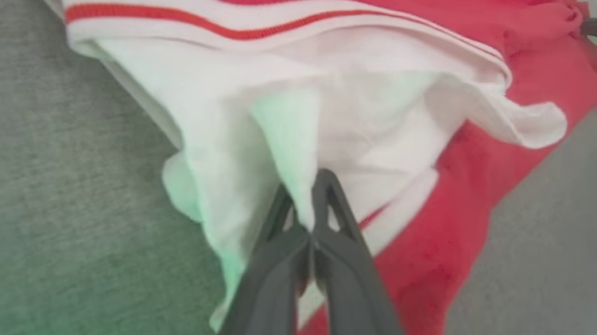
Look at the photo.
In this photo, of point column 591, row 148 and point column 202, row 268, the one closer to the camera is point column 202, row 268.
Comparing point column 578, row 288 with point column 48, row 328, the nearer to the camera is point column 48, row 328.
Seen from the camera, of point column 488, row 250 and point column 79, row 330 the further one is point column 488, row 250.
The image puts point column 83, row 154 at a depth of 102 millimetres.
